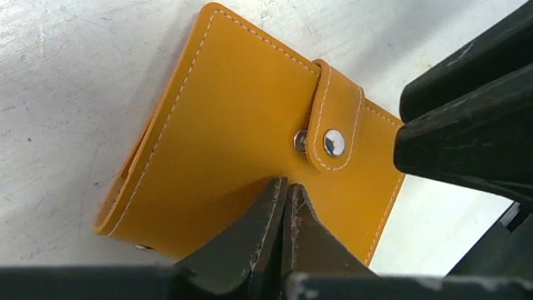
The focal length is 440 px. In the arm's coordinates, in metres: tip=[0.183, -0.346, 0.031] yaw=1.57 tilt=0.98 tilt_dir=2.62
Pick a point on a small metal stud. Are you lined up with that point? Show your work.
Small metal stud: pixel (333, 140)
Going straight down, the gripper lands at: (260, 185)
Error right in the image ≈ 0.015 m
Error up in the image ≈ 0.018 m
Image right, in the arm's axes = (cos(yaw), sin(yaw)) = (cos(1.57), sin(1.57)) = (0.001, 1.000)
Image up, in the arm's axes = (-sin(yaw), cos(yaw)) = (-1.000, 0.001)
Move = error right × image right + error up × image up = 0.015 × (0.001, 1.000) + 0.018 × (-1.000, 0.001) = (-0.018, 0.015) m
Target = tip + move = (0.183, -0.346) + (-0.018, 0.015) = (0.165, -0.331) m
Length of the move = √((-0.018)² + 0.015²) = 0.023 m
Lined up (within 0.02 m)? 0.023 ≥ 0.02, so no
